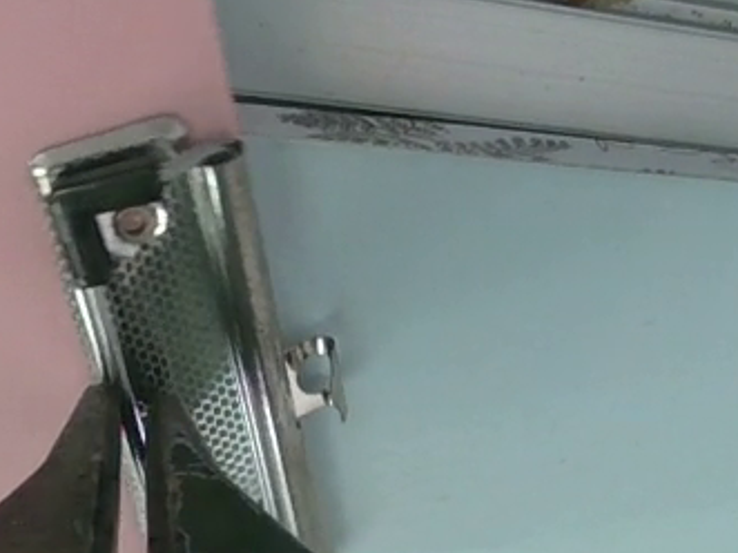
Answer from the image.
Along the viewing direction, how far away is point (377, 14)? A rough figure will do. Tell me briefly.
6 inches, roughly.

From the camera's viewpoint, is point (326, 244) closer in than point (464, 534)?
yep

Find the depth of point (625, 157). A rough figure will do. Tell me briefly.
Roughly 7 inches.

